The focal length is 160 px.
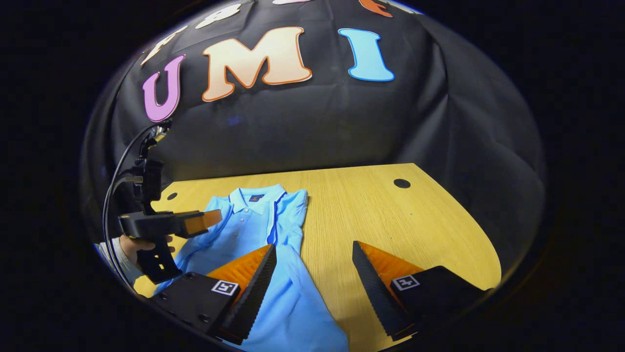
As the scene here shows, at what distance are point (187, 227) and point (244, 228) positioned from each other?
5.90 inches

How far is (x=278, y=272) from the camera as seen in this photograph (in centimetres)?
21.7

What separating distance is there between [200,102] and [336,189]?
538 mm

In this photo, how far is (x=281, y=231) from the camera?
0.968 ft

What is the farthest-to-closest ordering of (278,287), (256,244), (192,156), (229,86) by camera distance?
(192,156) > (229,86) > (256,244) > (278,287)

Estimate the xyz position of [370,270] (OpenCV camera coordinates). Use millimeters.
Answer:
(42, 73, 89)

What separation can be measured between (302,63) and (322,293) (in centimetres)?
60.1

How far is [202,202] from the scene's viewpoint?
0.405 m

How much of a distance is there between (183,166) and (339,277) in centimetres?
66.9

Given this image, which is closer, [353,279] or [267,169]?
[353,279]

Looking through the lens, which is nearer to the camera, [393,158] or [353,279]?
[353,279]

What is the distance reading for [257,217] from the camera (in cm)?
34.3

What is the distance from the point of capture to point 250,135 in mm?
446

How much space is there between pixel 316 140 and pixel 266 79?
26.8 centimetres

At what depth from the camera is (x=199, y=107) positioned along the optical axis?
357 millimetres

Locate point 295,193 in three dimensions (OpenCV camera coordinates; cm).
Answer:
(-4.2, 3.8, 37.2)

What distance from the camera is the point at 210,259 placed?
0.227 m

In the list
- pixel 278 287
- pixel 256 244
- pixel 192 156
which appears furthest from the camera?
pixel 192 156

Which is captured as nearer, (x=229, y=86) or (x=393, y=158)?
(x=229, y=86)

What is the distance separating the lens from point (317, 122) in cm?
44.4

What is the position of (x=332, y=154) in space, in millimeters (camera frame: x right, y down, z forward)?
(66, -97, 518)

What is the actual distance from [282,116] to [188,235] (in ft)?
1.360

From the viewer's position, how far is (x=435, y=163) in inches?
22.82
